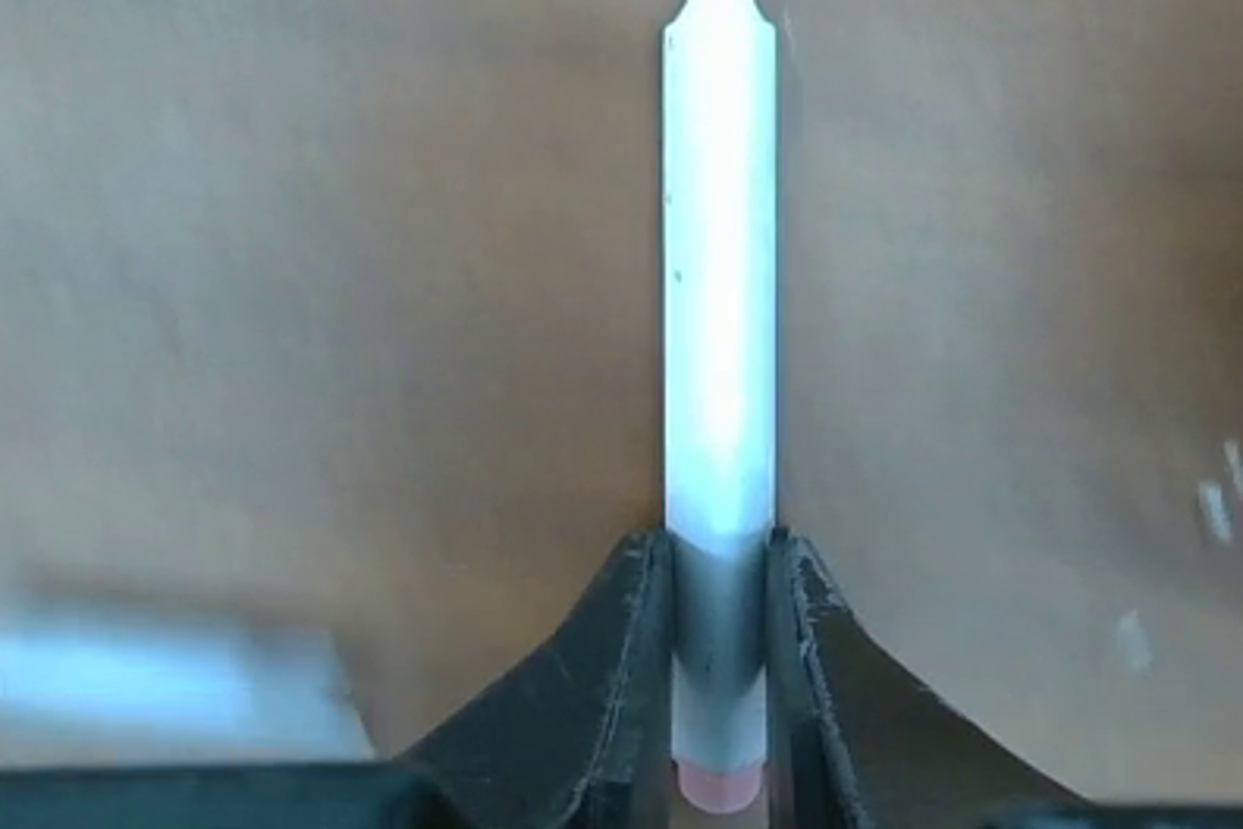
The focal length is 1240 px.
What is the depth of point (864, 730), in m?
0.09
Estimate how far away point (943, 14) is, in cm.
14.6
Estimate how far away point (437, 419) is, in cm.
14.5
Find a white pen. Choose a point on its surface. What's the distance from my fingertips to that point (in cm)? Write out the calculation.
Where the fingertips would meet: pixel (719, 564), depth ≈ 14.9 cm
White pen: pixel (717, 42), depth ≈ 13.8 cm
Forward = object depth - fingertip depth = 13.8 - 14.9 = -1.1 cm
Right of the fingertips ≈ 0.0 cm
Down from the fingertips ≈ -5.9 cm
Total distance = √(forward² + right² + down²) = √((-1.1)² + 0.0² + (-5.9)²) = 6.0 cm
